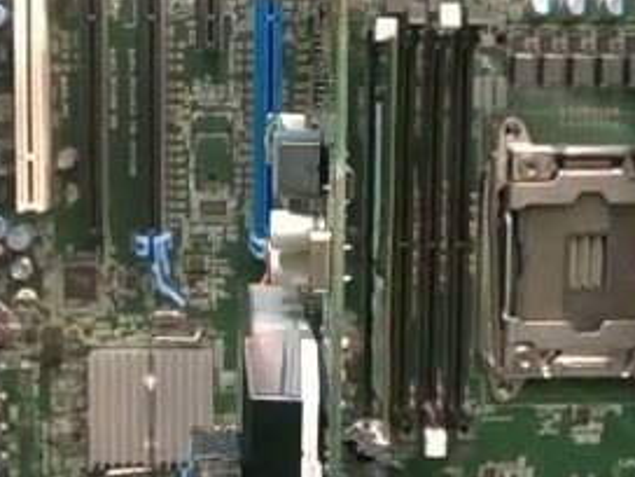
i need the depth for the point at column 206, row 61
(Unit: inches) It's roughly 12.6 in from the lens.
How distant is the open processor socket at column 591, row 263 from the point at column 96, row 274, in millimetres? Just about 179 mm.
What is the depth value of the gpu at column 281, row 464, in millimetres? About 125 mm.
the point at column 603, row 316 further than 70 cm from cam no
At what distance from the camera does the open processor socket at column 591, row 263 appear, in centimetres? The camera is 34.3 cm from the open processor socket at column 591, row 263.
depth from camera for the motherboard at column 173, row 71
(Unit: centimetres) I'd estimate 31.9 cm.
